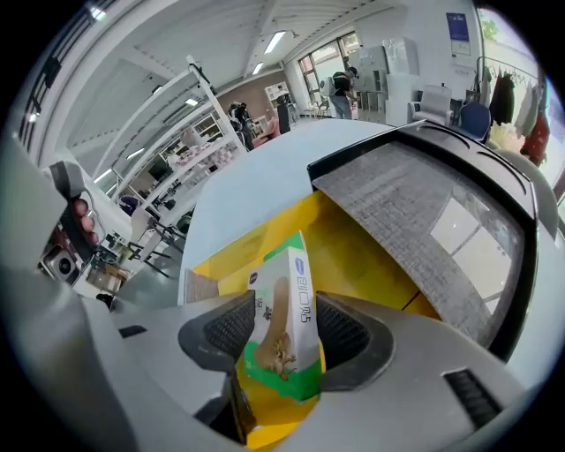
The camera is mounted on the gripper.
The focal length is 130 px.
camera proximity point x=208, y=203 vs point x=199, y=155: point x=208, y=203
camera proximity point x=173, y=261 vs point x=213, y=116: point x=173, y=261
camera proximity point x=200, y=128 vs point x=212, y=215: point x=212, y=215
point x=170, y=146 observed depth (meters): 4.02
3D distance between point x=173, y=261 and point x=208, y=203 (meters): 1.98
